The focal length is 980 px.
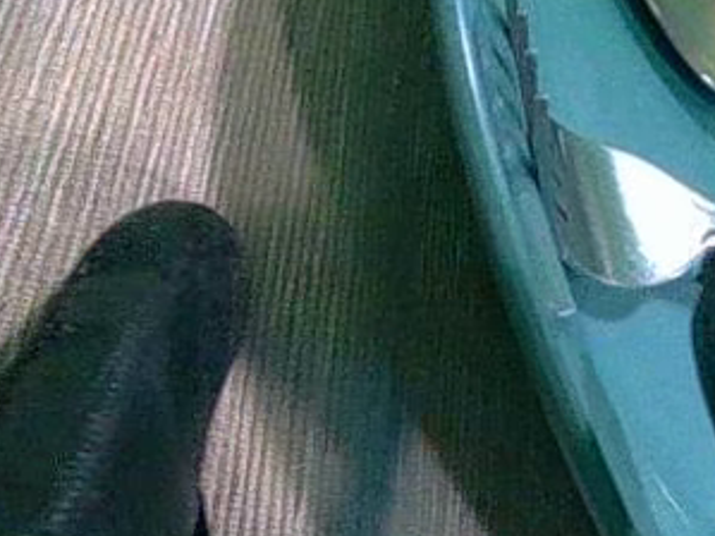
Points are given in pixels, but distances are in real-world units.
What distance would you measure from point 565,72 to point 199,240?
0.083m

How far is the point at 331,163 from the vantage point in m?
0.128

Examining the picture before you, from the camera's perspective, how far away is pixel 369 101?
5.32 inches

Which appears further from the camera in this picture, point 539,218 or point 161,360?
point 539,218

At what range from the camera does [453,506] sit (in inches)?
4.87

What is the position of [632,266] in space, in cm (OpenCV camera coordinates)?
(3.6, 0.0, 12.8)

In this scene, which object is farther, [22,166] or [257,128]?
[257,128]

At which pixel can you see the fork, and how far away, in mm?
(622, 206), 127 mm

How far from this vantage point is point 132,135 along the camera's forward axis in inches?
4.41

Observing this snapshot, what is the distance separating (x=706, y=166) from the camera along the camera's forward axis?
17.7cm

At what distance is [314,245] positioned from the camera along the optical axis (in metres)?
0.122

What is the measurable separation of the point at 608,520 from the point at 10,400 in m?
0.059

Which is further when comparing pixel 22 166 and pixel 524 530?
pixel 524 530

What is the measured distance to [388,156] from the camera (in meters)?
0.134

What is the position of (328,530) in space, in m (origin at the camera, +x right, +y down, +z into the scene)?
(-0.003, 0.029, 0.112)

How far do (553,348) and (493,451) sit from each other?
0.121 feet

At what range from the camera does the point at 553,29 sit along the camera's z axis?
157 millimetres

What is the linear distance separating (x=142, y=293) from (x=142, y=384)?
0.011 meters
